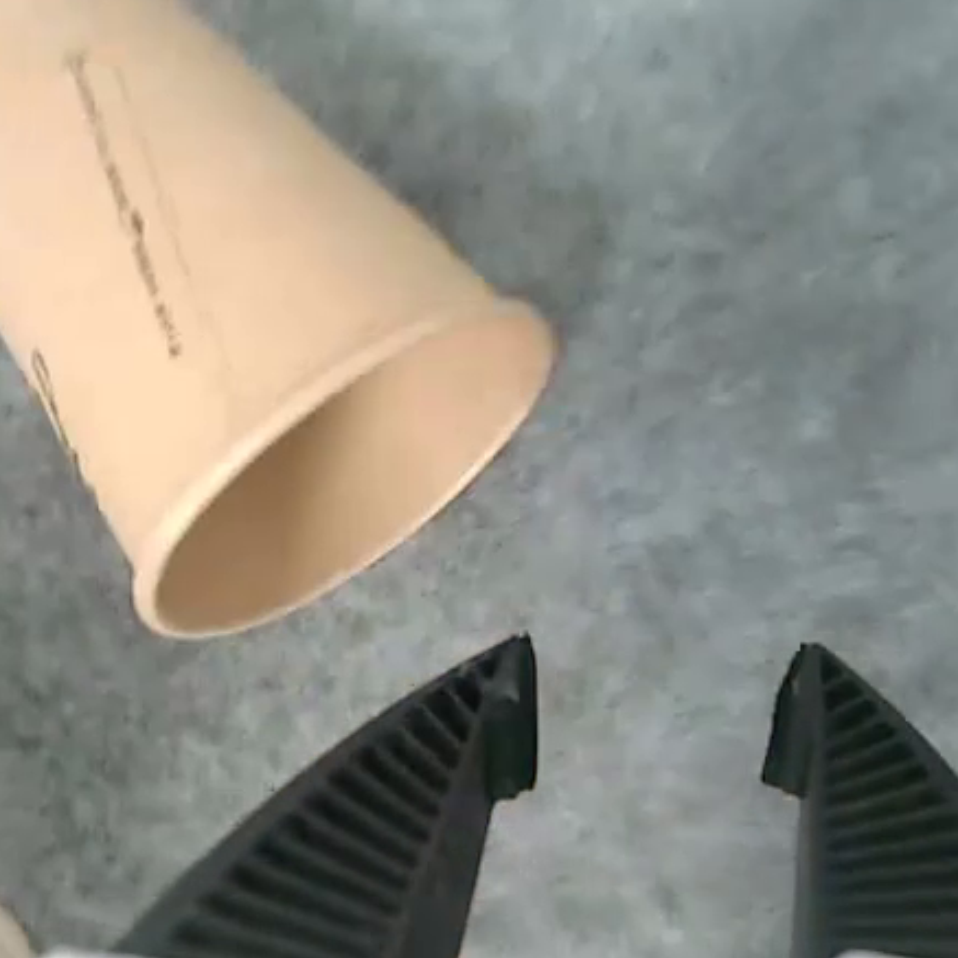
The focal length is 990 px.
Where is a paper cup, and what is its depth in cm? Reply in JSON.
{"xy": [275, 373], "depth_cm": 12.2}
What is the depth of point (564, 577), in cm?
19.2
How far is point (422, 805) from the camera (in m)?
0.101
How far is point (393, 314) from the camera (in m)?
0.128
